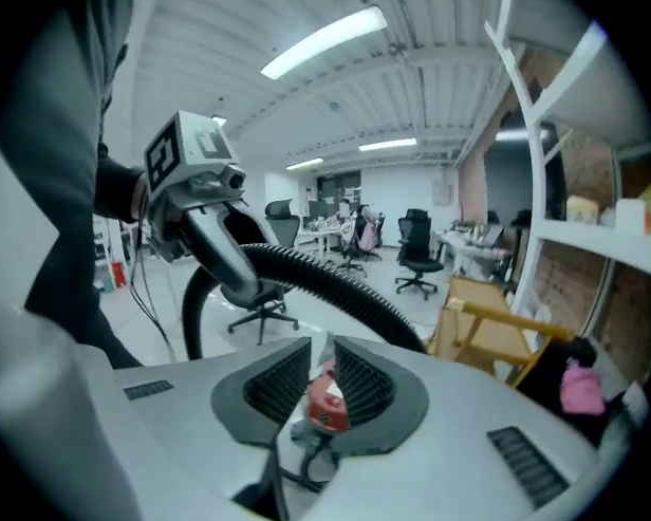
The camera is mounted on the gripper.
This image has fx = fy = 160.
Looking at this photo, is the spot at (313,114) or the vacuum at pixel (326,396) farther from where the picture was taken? spot at (313,114)
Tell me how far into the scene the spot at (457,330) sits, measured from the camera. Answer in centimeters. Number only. 40.6
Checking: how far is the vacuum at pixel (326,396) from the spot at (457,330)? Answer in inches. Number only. 19.2
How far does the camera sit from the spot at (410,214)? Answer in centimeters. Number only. 215.8
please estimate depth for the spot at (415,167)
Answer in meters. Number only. 4.093
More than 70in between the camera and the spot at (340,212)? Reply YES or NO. YES.
